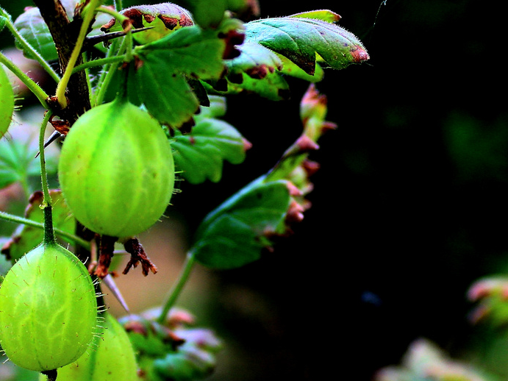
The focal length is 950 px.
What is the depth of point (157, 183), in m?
0.128
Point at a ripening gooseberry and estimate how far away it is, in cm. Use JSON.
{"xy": [117, 170], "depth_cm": 12.4}
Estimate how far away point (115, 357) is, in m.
0.145
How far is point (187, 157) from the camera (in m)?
0.177
